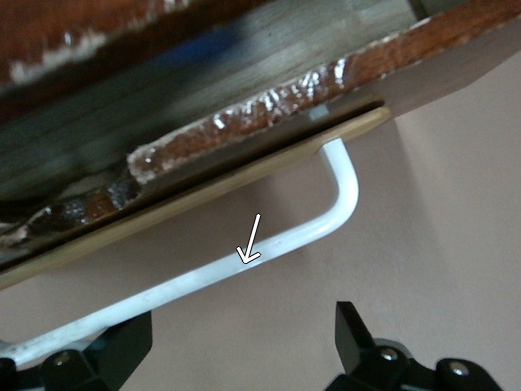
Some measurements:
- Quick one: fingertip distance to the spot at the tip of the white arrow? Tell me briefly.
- 0.067 m away.
